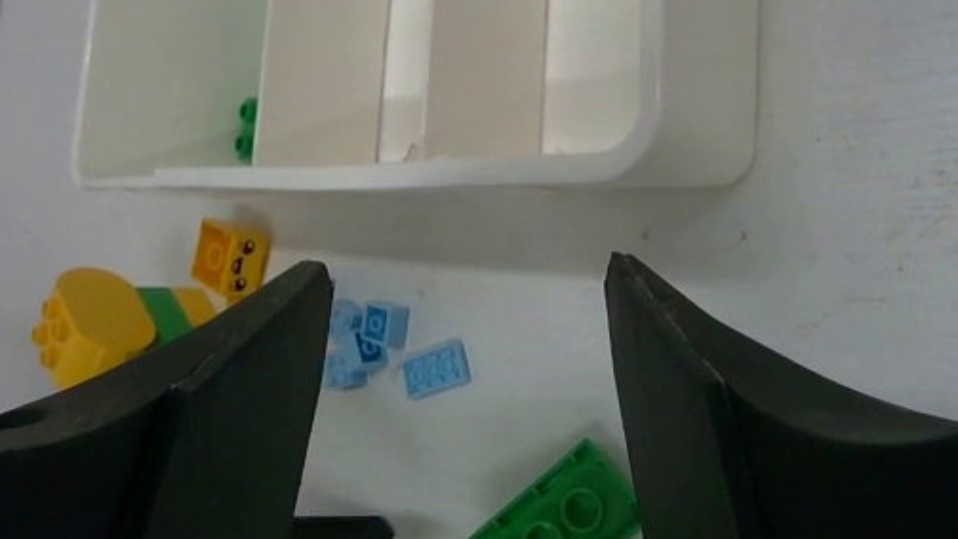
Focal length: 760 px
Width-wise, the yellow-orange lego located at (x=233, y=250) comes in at 4cm.
